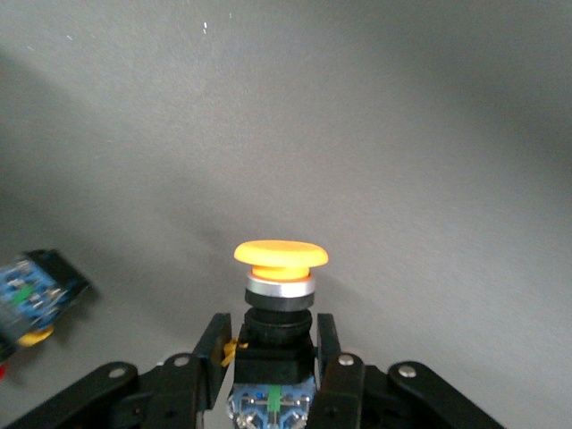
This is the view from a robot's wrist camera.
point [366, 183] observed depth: 21.9 centimetres
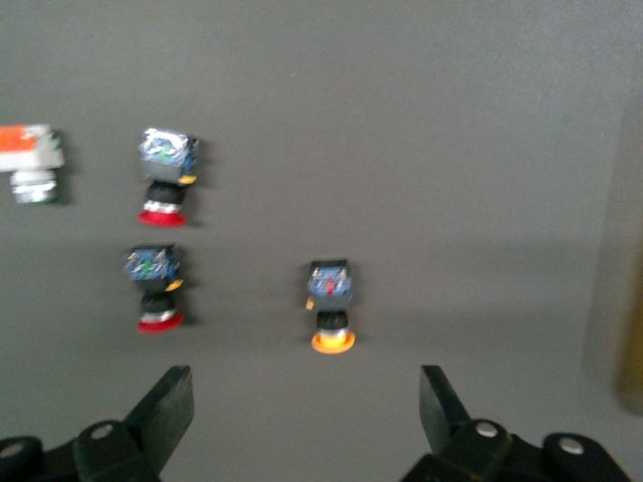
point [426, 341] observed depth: 37.7 centimetres
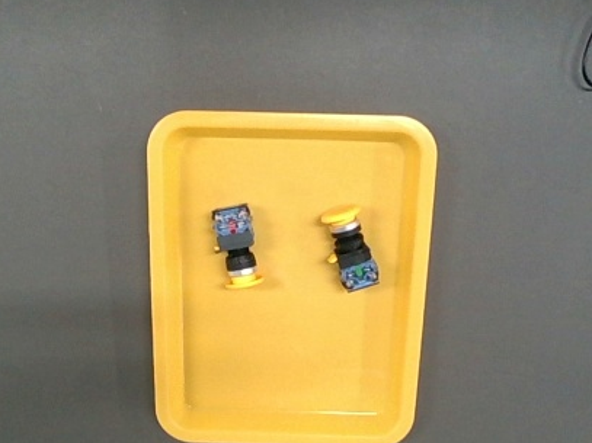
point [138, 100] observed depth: 53.8 centimetres
